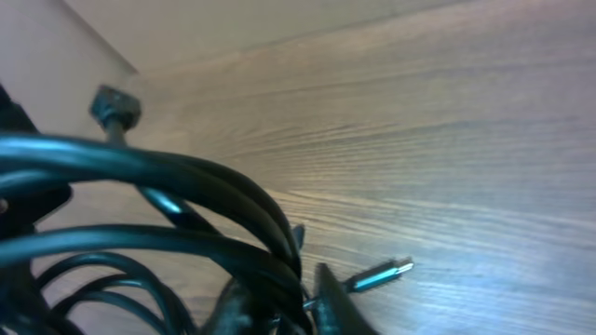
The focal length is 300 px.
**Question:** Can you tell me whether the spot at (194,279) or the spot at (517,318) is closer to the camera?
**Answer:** The spot at (517,318)

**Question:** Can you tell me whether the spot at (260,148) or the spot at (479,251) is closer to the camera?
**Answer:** The spot at (479,251)

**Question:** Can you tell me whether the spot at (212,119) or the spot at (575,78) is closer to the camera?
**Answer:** The spot at (575,78)

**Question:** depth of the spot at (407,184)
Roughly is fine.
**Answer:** Around 15 inches

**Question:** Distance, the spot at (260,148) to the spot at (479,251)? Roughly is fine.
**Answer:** Around 14 inches

